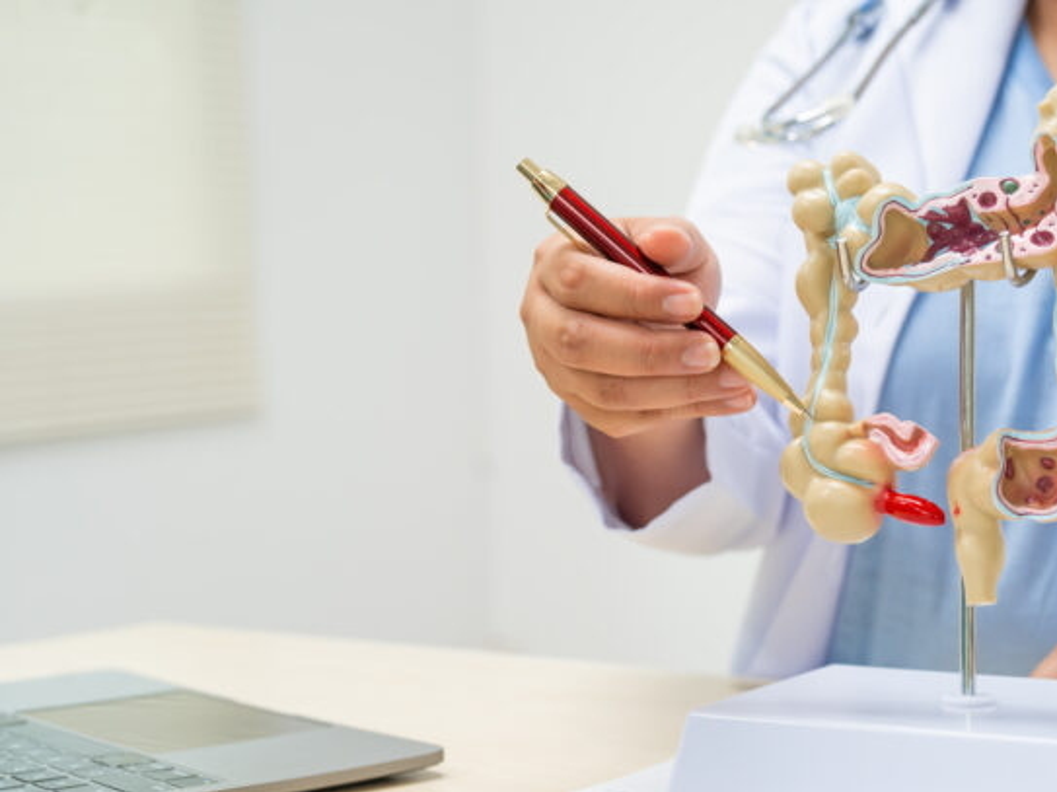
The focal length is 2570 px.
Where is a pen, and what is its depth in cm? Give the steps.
Location: (635, 257)
Edge pixels: (522, 164), (806, 413)
Span in pixels = √((806 - 522)² + (413 - 164)²) = 378 px
Physical span ≈ 14.7 cm
Distance = focal length × physical span / span in pixels = 2570 × 14.7 / 378 = 99.9 cm
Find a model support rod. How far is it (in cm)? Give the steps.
Location: (964, 448)
Edge pixels: (964, 693), (968, 281)
Span in pixels = √((968 - 964)² + (693 - 281)²) = 412 px
Physical span ≈ 15.6 cm
Distance = focal length × physical span / span in pixels = 2570 × 15.6 / 412 = 97.3 cm
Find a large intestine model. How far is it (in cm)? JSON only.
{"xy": [954, 253], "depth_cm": 94.4}
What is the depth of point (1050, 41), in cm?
129.9
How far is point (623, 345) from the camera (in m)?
1.015
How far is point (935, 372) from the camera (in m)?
1.251
